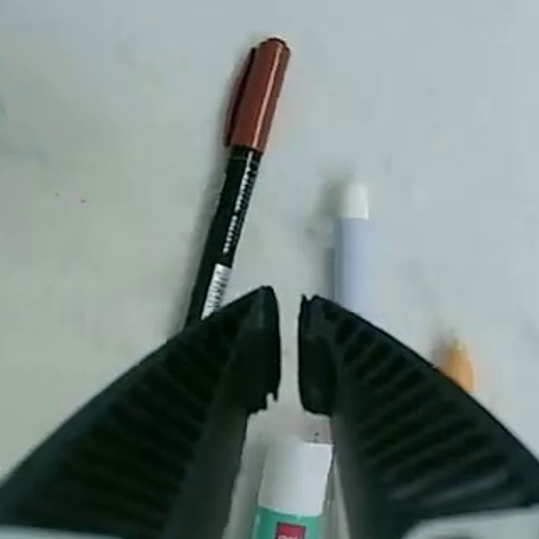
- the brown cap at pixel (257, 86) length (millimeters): 39
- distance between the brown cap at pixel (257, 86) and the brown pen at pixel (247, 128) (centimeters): 1.5
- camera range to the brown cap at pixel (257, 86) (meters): 0.256
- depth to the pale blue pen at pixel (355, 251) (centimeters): 25.8
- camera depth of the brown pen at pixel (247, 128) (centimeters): 25.2
